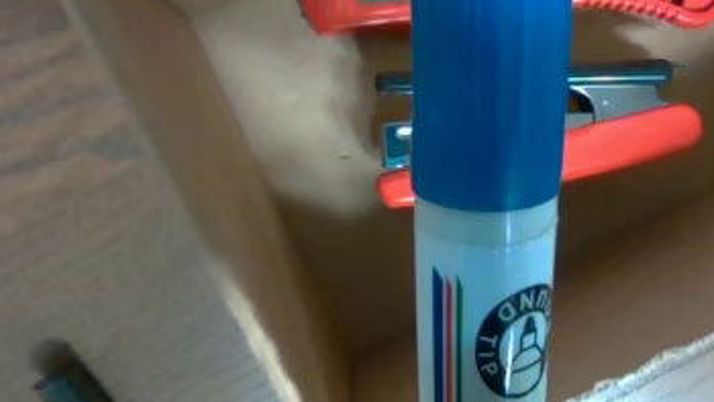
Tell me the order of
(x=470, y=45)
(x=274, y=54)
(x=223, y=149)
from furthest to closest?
1. (x=274, y=54)
2. (x=223, y=149)
3. (x=470, y=45)

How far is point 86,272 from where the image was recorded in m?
0.239

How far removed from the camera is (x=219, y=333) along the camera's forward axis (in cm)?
24.2

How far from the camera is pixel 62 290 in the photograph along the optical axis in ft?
0.786

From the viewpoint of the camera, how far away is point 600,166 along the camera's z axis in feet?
0.639

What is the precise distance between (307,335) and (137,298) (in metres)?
0.084

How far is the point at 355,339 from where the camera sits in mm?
240

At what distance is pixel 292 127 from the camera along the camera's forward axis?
0.767 feet

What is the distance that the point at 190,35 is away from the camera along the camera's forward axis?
0.221 m

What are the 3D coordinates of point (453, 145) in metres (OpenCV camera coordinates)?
(0.010, -0.005, 0.066)

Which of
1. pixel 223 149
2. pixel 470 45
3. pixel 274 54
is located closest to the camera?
pixel 470 45

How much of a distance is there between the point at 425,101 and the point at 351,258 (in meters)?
0.174

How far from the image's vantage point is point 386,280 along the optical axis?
0.239 meters

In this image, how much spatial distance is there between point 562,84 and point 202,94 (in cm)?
15.4

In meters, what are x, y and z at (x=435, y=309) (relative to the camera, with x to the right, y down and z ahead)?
(0.009, 0.012, 0.072)

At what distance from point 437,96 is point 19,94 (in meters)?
0.204

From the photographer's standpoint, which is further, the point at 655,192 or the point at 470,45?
the point at 655,192

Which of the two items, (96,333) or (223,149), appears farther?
(96,333)

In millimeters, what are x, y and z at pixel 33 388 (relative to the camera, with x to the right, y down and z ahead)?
(-107, 63, 235)

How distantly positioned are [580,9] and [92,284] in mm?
193

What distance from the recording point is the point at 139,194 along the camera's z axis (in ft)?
0.776

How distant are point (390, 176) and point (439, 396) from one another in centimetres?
12.9
